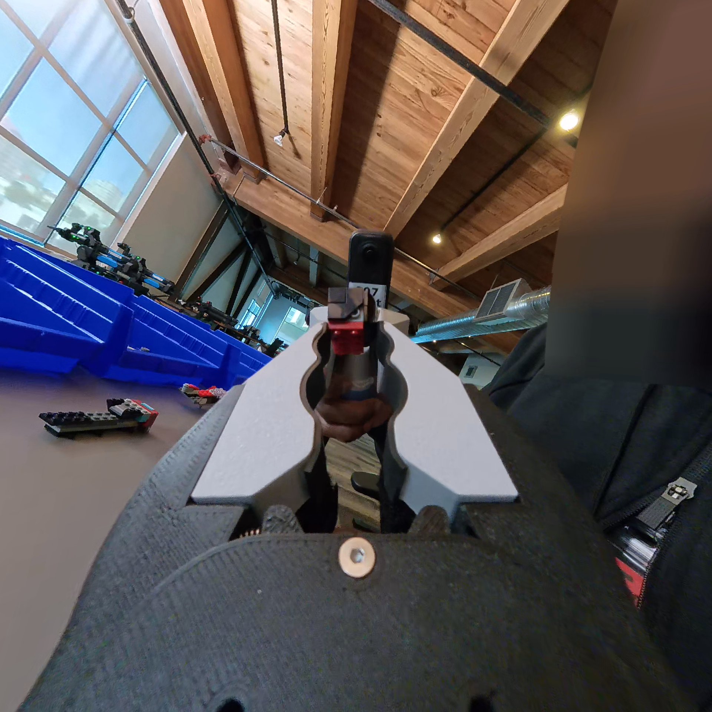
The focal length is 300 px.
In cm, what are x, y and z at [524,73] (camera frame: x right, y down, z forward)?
(118.5, -198.4, 209.6)

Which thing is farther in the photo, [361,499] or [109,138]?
[109,138]

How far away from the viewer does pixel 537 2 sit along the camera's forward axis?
1.546 metres

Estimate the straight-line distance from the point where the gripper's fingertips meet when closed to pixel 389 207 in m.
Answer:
4.690

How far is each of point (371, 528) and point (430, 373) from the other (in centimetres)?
43.2

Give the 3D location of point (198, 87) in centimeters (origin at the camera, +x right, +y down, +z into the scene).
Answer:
(-179.9, -306.7, 341.5)

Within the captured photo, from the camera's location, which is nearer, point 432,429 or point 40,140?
point 432,429

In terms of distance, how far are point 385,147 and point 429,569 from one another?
407.4 centimetres

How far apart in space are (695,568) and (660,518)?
31mm

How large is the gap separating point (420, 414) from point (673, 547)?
211 mm

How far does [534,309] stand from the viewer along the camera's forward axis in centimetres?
304.4

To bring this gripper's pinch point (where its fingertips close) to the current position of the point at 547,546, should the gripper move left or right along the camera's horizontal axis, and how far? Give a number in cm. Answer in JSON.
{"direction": "right", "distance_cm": 3.5}

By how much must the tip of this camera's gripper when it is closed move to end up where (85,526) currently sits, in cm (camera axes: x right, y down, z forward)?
(-16.6, 12.0, 3.0)

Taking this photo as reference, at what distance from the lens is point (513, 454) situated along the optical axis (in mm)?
72

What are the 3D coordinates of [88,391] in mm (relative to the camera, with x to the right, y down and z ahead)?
(-314, 42, 350)

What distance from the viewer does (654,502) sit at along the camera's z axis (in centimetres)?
19.5

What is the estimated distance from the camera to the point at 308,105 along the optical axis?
130.81 inches

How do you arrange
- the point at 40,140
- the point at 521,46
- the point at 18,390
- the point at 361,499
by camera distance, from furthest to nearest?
the point at 40,140 → the point at 521,46 → the point at 361,499 → the point at 18,390

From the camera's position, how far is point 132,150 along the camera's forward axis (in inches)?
132.49

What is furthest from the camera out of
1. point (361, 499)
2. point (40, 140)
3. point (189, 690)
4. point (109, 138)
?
point (109, 138)

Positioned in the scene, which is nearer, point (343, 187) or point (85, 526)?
point (85, 526)

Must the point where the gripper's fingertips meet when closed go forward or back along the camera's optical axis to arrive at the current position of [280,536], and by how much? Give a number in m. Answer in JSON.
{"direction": "back", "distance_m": 0.099}

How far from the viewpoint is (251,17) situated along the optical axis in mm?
2699

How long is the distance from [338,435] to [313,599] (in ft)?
0.740

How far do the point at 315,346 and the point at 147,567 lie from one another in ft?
0.249

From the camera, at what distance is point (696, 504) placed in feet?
0.586

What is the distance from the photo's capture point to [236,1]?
2636 millimetres
